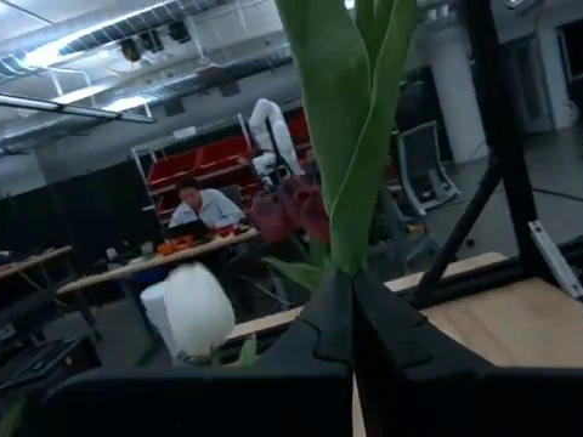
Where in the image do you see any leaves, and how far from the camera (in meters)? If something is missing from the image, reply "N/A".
(349, 121), 0.11 metres

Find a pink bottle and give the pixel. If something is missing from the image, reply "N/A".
N/A

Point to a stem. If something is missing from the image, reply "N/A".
(354, 257)

